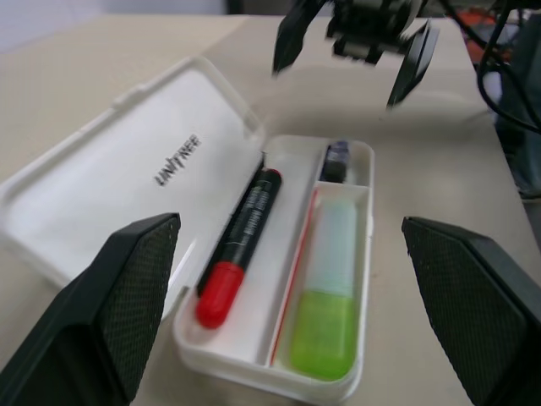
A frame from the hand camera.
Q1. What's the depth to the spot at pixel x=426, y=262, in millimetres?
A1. 88 mm

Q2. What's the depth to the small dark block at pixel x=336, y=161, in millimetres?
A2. 243 mm

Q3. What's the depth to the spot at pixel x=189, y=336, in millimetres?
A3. 158 mm

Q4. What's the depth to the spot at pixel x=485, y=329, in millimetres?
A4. 65 mm

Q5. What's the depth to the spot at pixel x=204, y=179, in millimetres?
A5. 208 mm

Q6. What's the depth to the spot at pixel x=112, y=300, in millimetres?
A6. 60 mm

